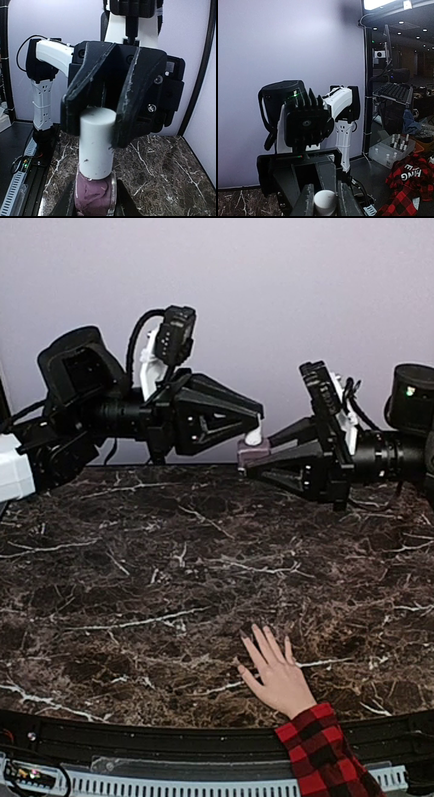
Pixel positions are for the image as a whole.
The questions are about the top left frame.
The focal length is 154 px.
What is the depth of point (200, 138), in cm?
67.8
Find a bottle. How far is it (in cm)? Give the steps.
Location: (95, 166)
Opposite edges: (79, 143), (111, 144)
Size in the image = sqrt((111 - 79)^2 + (144 - 143)^2) = 32 px
Physical size: about 1.4 cm
Distance = focal length * physical size / size in the image = 154 * 1.4 / 32 = 6.7 cm
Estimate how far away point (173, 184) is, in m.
0.518
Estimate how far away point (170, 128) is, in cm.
86.2
